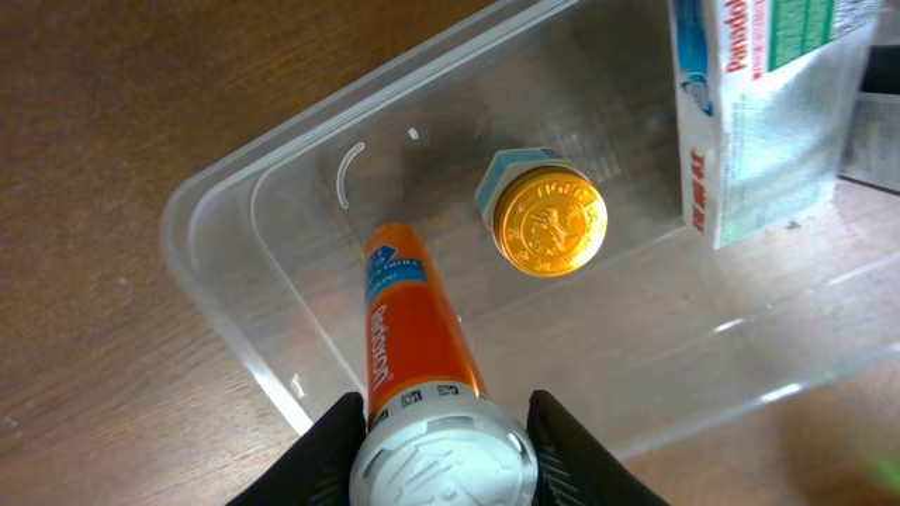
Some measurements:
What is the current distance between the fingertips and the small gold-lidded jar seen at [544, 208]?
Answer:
84 mm
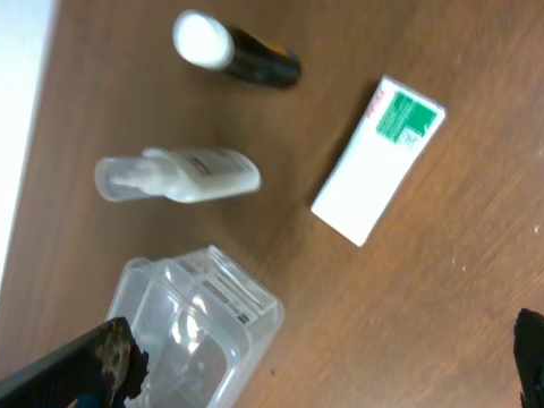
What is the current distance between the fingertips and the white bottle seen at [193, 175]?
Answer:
213 mm
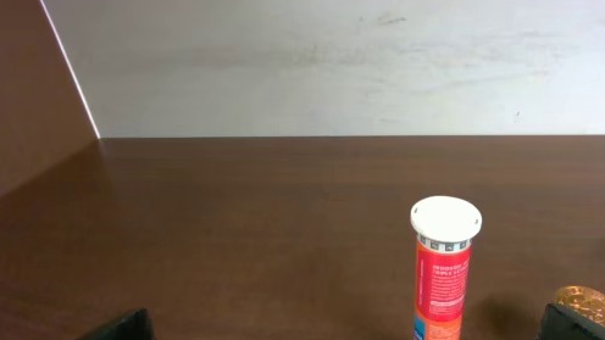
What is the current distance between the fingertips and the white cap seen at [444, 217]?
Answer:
105 mm
